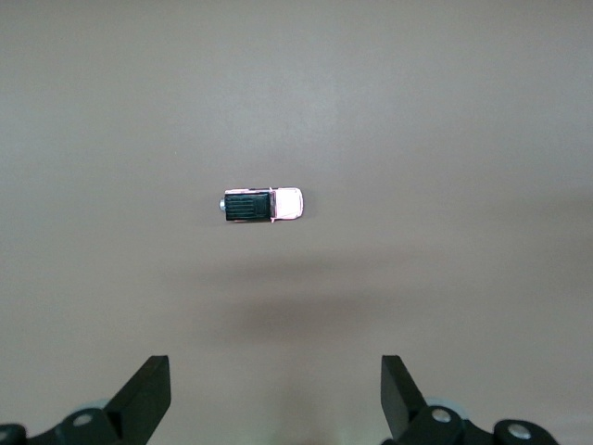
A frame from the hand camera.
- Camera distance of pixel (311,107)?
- Looking through the camera, pixel (311,107) is about 57.9 centimeters away.
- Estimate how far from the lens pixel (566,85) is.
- The photo places pixel (566,85) at a depth of 57.3 centimeters.
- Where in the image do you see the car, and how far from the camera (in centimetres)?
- (264,205), 56.8 centimeters
